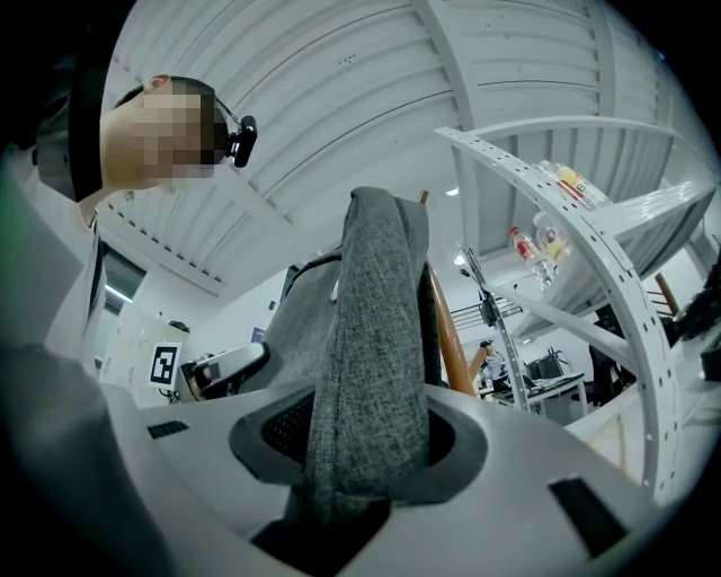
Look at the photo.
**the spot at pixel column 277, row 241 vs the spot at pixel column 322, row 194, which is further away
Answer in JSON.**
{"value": "spot at pixel column 277, row 241"}

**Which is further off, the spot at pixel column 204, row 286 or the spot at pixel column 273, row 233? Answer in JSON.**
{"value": "spot at pixel column 204, row 286"}

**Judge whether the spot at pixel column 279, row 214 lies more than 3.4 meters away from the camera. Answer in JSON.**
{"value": false}

